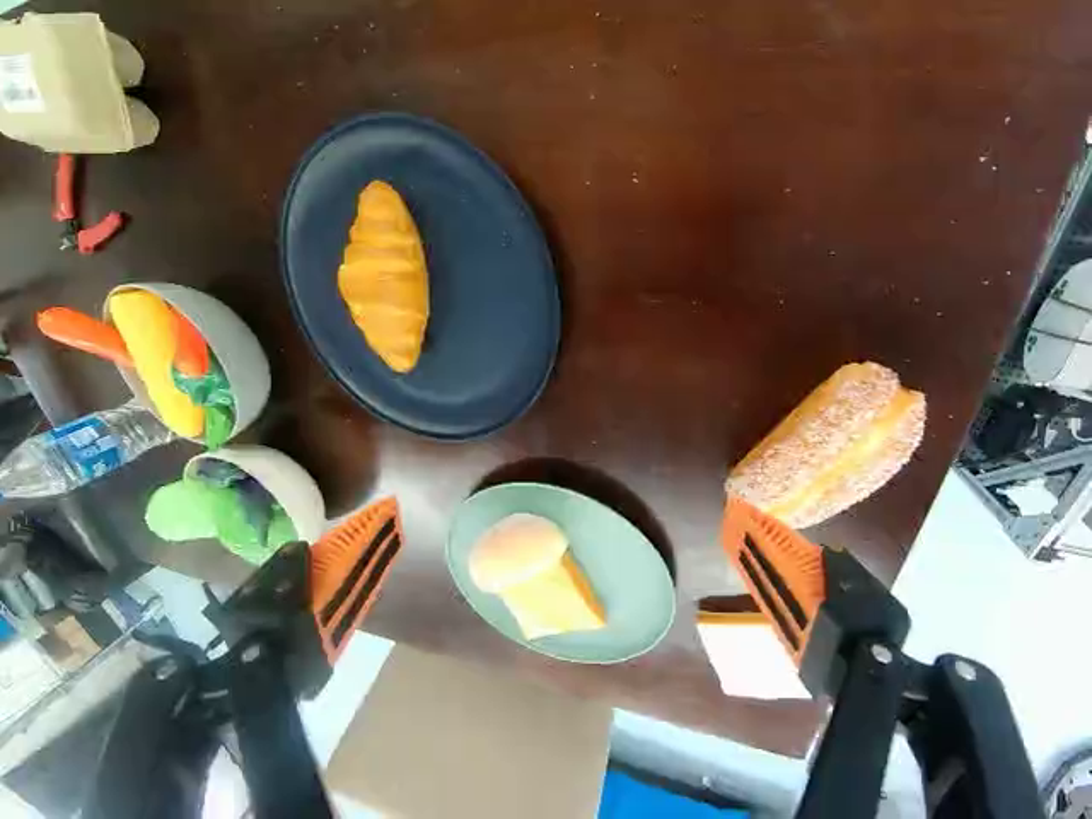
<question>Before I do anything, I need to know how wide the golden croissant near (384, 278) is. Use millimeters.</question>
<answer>66 millimeters</answer>
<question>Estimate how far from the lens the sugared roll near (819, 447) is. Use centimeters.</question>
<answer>24.8 centimeters</answer>
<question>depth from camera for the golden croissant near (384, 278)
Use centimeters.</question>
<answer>30.0 centimeters</answer>
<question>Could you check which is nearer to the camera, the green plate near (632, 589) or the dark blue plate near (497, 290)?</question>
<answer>The dark blue plate</answer>
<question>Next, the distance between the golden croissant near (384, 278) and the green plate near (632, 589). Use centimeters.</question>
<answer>36.0 centimeters</answer>
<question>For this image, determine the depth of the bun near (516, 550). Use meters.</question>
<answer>0.372 meters</answer>
